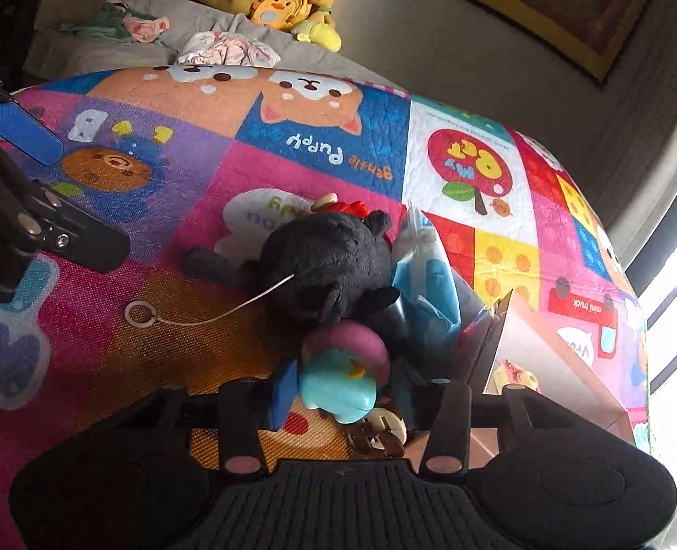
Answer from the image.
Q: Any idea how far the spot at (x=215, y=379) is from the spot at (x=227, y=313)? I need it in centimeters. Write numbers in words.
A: Four centimetres
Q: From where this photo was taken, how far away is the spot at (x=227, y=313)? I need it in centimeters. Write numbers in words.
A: Nineteen centimetres
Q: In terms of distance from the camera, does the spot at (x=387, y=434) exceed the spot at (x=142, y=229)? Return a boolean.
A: False
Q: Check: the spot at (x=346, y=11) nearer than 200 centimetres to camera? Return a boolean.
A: True
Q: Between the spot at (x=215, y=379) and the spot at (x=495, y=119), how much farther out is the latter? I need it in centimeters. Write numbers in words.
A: Ninety-two centimetres
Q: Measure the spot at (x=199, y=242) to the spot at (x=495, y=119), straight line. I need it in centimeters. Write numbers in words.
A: One hundred twenty-two centimetres
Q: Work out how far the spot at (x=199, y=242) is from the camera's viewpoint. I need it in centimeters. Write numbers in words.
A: Twenty-three centimetres
